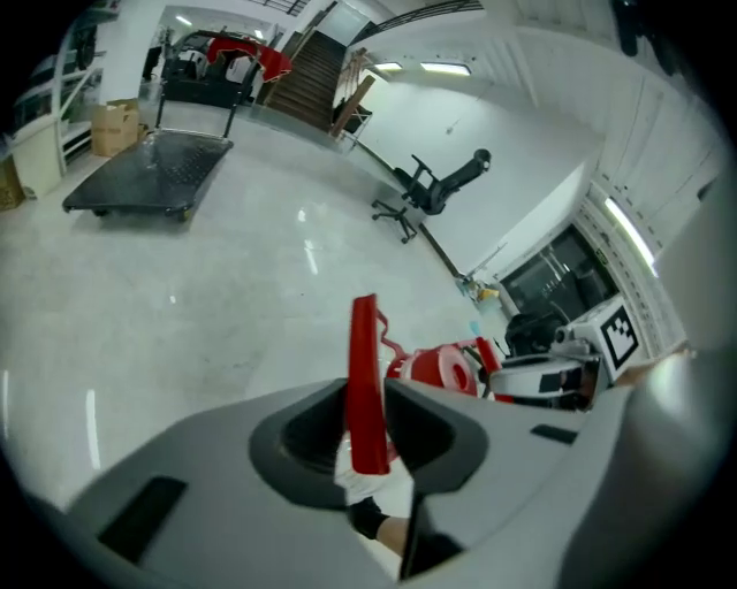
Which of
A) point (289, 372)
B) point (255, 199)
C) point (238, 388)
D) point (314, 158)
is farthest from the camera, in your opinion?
point (314, 158)

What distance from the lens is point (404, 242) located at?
170.7cm

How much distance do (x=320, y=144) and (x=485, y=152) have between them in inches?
62.68

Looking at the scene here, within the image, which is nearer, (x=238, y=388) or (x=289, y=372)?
(x=238, y=388)

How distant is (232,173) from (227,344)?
116.1 cm

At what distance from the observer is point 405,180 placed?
1407 mm

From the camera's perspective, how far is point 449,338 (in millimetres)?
1189

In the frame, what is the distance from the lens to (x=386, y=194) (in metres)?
1.910

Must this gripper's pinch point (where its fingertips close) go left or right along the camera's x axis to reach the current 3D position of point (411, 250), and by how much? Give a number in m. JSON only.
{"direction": "right", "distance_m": 0.474}

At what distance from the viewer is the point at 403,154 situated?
282.1cm

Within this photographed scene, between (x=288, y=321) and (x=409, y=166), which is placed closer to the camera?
(x=288, y=321)

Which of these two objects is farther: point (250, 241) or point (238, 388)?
point (250, 241)

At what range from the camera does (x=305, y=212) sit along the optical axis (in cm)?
105.5

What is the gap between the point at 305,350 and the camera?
568mm

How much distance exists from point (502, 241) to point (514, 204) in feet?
1.551

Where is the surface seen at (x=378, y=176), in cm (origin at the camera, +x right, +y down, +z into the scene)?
(14.6, -134.2, 174.8)

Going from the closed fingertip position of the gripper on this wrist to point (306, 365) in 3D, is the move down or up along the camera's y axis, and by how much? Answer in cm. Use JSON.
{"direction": "down", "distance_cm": 18.4}

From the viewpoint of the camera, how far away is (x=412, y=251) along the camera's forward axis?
1750mm

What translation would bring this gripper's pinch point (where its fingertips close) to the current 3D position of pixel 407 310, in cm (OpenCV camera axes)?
(25.2, 4.4, 95.6)

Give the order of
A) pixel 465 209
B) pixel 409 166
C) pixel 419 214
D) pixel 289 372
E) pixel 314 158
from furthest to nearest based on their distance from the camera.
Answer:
1. pixel 409 166
2. pixel 419 214
3. pixel 465 209
4. pixel 314 158
5. pixel 289 372

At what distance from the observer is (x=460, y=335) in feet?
4.342

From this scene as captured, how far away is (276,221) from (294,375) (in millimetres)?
788

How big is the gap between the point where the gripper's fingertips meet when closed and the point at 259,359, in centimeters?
50.6

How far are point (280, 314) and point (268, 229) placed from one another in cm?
48.1

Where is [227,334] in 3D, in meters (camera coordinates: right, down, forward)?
(-0.422, 0.122, 0.444)

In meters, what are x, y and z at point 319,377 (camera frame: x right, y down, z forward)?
(-0.154, 0.281, 0.540)

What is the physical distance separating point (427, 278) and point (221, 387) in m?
1.591
